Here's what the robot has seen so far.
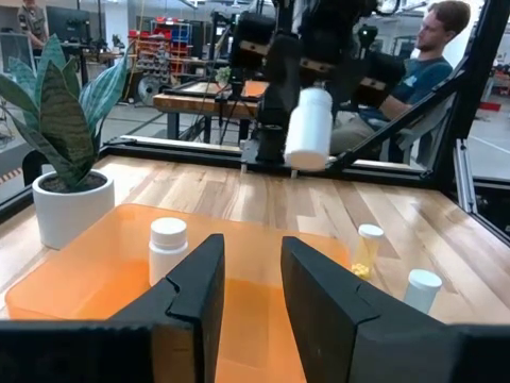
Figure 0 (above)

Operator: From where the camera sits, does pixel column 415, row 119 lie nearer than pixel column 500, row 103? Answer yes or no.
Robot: yes
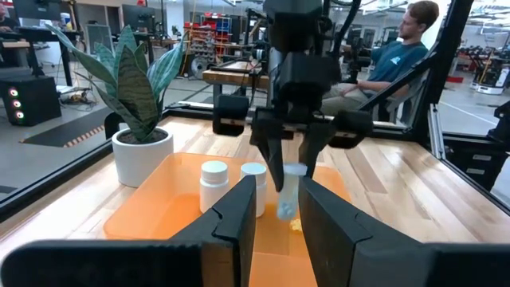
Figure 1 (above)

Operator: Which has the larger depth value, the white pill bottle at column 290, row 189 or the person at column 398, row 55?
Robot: person
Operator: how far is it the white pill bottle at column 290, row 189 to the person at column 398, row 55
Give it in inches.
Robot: 74.9
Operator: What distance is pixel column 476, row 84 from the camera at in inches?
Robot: 154.3
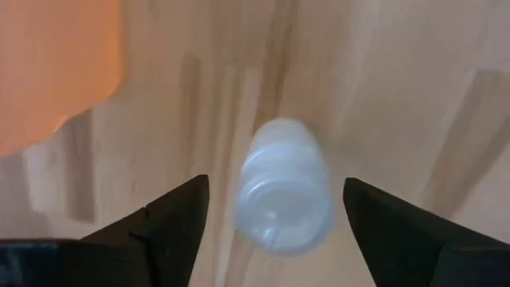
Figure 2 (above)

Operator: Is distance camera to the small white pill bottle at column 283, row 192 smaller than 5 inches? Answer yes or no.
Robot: yes
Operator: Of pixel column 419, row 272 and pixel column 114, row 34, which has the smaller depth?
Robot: pixel column 419, row 272
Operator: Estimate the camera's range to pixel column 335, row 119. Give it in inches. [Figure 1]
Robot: 12.4
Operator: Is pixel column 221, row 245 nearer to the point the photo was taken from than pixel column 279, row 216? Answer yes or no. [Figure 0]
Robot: yes
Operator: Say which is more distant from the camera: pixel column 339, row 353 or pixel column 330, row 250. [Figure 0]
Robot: pixel column 330, row 250
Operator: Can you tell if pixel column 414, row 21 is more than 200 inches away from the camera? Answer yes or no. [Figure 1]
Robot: no
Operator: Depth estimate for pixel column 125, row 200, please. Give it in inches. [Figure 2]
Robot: 6.3
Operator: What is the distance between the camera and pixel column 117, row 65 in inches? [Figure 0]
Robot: 16.1
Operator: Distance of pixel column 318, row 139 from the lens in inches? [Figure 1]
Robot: 11.5
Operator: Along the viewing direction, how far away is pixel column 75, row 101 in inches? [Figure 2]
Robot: 5.6
